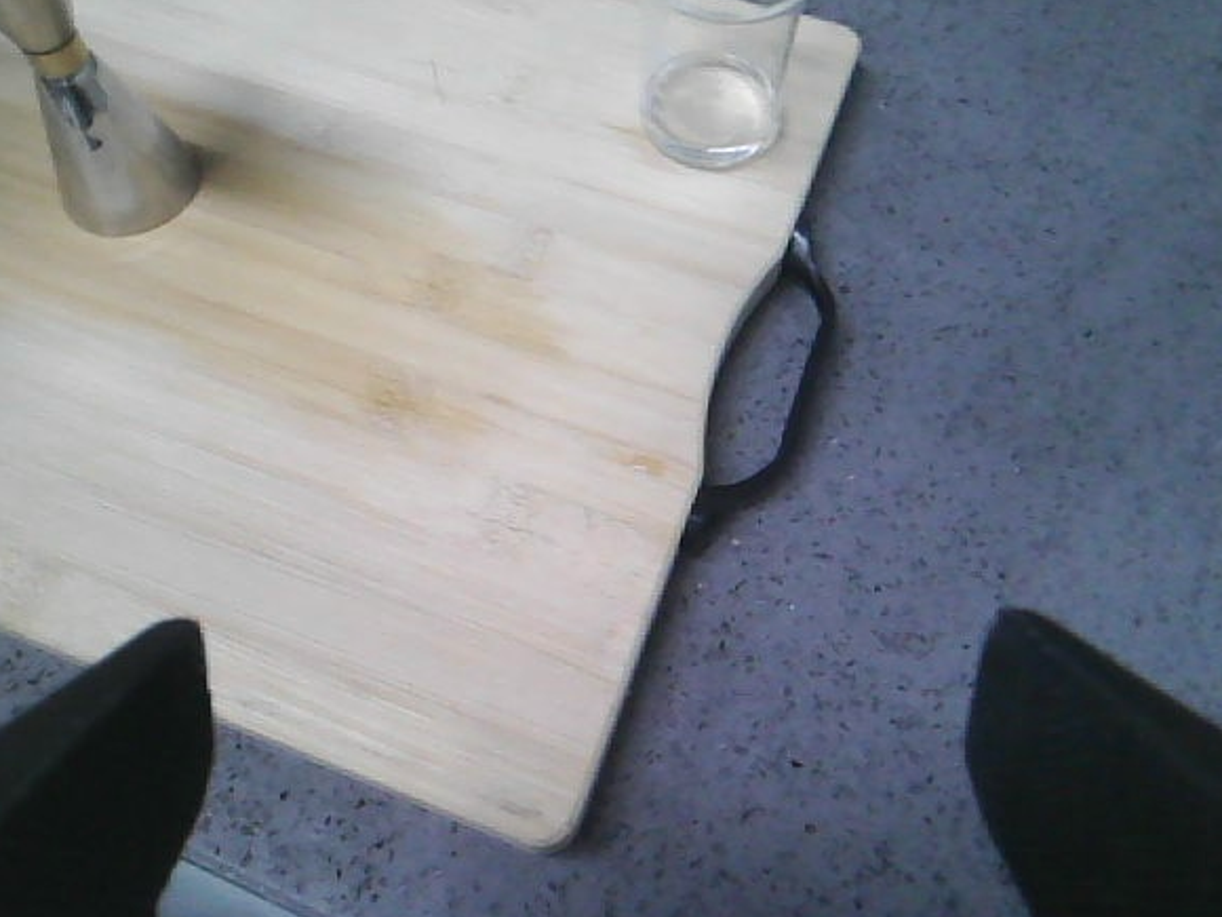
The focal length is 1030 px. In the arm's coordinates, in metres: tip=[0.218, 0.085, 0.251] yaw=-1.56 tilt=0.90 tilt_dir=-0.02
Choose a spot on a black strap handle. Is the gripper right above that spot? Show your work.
Black strap handle: at (719, 498)
Going straight down, the gripper lands at: (597, 862)
Gap right in the picture ≈ 0.034 m
Gap up in the picture ≈ 0.086 m
Picture right, in the arm's axes = (cos(yaw), sin(yaw)) = (cos(-1.56), sin(-1.56)) = (0.011, -1.000)
Picture up, in the arm's axes = (-sin(yaw), cos(yaw)) = (1.000, 0.011)
Move = gap right * picture right + gap up * picture up = 0.034 * (0.011, -1.000) + 0.086 * (1.000, 0.011) = (0.086, -0.033) m
Target = tip + move = (0.218, 0.085) + (0.086, -0.033) = (0.304, 0.052) m
Length of the move = sqrt(0.086^2 + (-0.033)^2) = 0.092 m
Lined up (within 0.02 m)? 0.092 >= 0.02, so no
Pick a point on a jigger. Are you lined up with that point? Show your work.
Jigger: at (125, 167)
Going straight down, the gripper lands at: (597, 862)
Gap right in the picture ≈ -0.129 m
Gap up in the picture ≈ 0.178 m
Picture right, in the arm's axes = (cos(yaw), sin(yaw)) = (cos(-1.56), sin(-1.56)) = (0.011, -1.000)
Picture up, in the arm's axes = (-sin(yaw), cos(yaw)) = (1.000, 0.011)
Move = gap right * picture right + gap up * picture up = -0.129 * (0.011, -1.000) + 0.178 * (1.000, 0.011) = (0.177, 0.131) m
Target = tip + move = (0.218, 0.085) + (0.177, 0.131) = (0.395, 0.216) m
Length of the move = sqrt(0.177^2 + 0.131^2) = 0.220 m
Lined up (within 0.02 m)? 0.220 >= 0.02, so no
